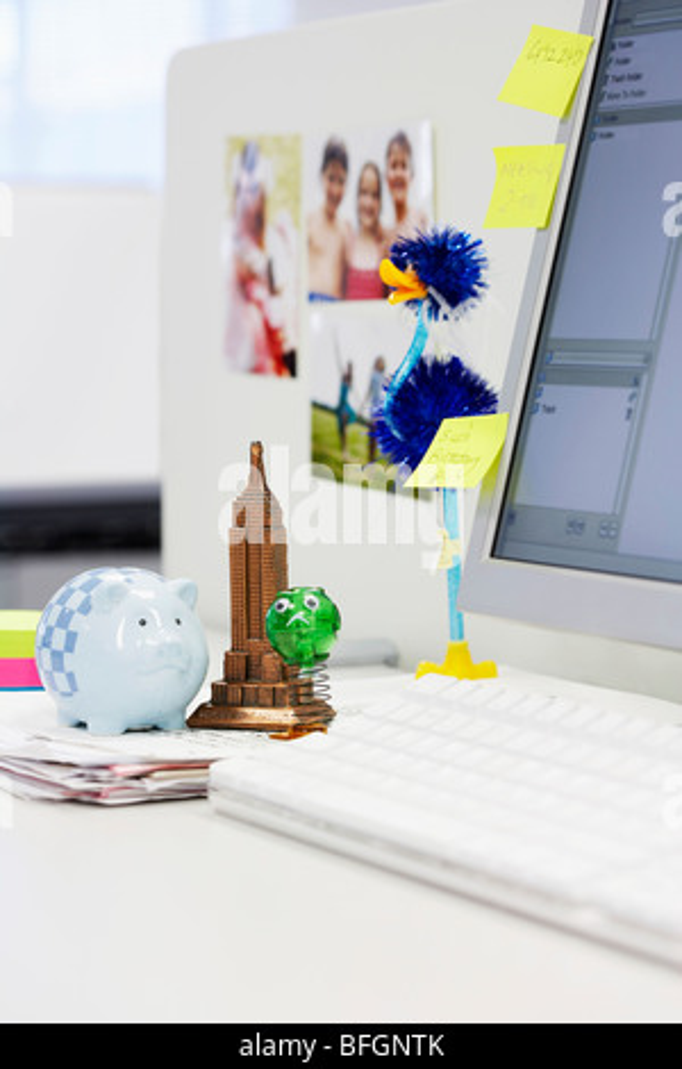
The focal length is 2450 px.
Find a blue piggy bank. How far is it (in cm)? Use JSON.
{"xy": [121, 651], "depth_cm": 144.7}
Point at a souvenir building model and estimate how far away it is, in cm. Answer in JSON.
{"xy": [251, 647], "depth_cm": 150.6}
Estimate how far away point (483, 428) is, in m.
1.530
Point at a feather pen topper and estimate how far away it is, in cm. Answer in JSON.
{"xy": [437, 387], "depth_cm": 157.3}
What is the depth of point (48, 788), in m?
1.368
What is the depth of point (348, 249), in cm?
188.3
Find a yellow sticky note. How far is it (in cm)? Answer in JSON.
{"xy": [462, 453], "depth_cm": 153.5}
